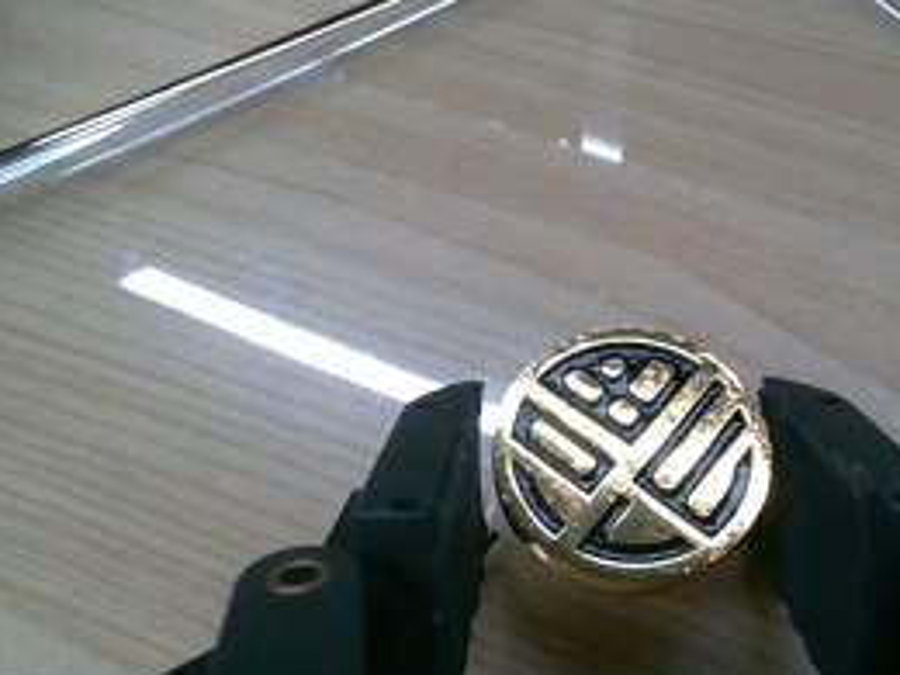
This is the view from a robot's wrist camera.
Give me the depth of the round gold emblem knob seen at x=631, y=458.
8.6 cm

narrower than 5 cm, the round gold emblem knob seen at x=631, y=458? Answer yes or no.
yes

